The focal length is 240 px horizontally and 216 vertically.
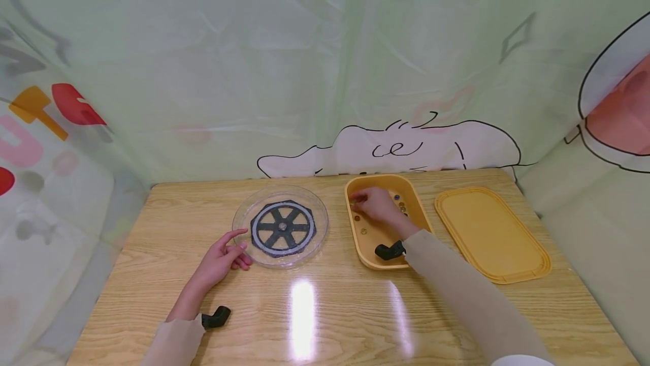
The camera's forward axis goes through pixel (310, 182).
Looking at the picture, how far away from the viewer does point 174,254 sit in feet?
1.90

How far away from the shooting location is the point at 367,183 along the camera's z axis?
0.60 m

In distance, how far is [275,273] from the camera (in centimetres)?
53.4

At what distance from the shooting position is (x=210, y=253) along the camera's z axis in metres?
0.51

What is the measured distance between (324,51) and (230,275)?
0.51 metres

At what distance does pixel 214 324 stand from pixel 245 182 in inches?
15.29

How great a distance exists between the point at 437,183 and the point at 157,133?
27.21 inches

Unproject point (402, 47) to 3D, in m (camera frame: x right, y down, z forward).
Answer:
(0.139, -0.227, 0.367)

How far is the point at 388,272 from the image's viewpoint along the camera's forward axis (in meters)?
0.52

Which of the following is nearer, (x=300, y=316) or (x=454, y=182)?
(x=300, y=316)

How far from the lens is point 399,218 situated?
48.6 cm

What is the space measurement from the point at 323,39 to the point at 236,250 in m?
0.45

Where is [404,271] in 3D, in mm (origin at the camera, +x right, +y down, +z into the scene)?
(201, 205, 516)

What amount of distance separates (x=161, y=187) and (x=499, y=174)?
3.137ft

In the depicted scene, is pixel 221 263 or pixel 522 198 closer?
pixel 221 263

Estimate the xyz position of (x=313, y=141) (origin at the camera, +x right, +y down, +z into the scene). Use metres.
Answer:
(0.007, -0.108, 0.552)

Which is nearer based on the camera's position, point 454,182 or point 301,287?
point 301,287

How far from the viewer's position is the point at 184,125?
502 millimetres

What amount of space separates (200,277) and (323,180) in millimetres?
398

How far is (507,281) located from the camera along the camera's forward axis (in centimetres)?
49.4

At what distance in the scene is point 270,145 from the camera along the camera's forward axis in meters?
0.58
